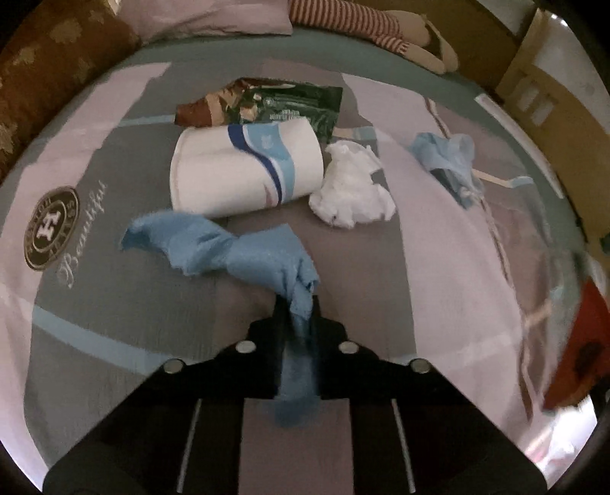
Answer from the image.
<question>Locate the striped bedspread with one point.</question>
<answer>(438, 266)</answer>
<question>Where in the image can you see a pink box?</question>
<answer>not in view</answer>
<question>camera to the crumpled blue paper towel at (244, 255) distance pls
I need it in inches. Say it as you would aloud.</question>
<answer>four inches</answer>
